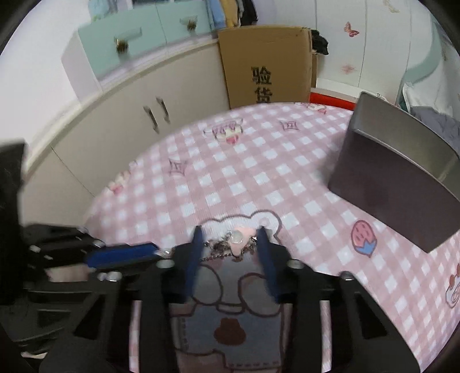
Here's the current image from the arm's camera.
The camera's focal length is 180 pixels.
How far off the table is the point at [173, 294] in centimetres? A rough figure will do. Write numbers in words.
five centimetres
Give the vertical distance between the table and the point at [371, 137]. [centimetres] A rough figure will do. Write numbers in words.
seven centimetres
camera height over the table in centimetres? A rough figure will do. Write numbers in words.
thirteen centimetres
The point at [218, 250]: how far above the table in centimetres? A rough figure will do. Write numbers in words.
zero centimetres
